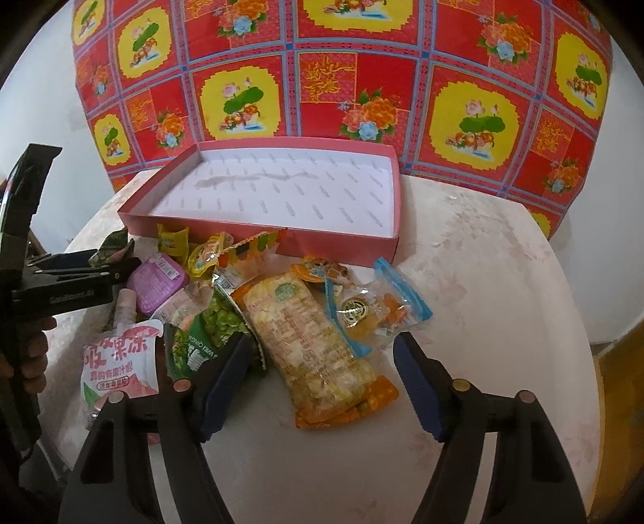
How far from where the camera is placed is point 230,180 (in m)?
0.271

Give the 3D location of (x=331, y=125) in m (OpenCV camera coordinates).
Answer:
(0.011, -0.175, 0.264)

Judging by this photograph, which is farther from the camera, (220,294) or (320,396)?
(220,294)

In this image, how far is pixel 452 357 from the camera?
0.439ft

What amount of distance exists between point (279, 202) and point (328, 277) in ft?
0.388

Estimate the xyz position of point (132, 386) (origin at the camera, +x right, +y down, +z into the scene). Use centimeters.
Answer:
(-10.1, 6.1, 9.1)

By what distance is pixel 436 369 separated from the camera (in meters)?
0.079

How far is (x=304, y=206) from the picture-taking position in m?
0.232

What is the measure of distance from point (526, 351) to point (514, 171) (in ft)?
0.806

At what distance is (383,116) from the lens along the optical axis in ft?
0.795

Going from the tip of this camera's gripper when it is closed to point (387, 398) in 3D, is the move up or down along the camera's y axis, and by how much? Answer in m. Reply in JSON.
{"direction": "down", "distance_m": 0.029}

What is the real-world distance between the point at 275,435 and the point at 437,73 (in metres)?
0.344

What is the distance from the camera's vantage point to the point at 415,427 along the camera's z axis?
0.109 meters

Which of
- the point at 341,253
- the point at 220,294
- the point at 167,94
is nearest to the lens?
the point at 220,294

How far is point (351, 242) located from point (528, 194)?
1.003 feet

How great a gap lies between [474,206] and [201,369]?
0.959ft

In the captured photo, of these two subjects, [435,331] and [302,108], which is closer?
[435,331]

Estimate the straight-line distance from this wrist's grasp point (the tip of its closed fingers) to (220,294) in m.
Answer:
0.063

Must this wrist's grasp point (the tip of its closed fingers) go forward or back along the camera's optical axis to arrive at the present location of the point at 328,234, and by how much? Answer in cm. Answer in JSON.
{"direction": "forward", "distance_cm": 3.5}

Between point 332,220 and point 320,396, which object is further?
point 332,220

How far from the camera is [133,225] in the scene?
0.204m

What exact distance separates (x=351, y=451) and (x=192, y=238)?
197 millimetres

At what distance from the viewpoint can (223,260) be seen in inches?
5.22

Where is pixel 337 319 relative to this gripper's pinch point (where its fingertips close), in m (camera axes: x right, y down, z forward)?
(0.007, -0.010, 0.004)

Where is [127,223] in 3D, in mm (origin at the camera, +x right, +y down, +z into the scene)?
(-212, -51, 203)

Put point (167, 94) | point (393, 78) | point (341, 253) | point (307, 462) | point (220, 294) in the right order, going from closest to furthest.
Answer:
1. point (307, 462)
2. point (220, 294)
3. point (341, 253)
4. point (393, 78)
5. point (167, 94)

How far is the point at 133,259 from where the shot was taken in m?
0.167
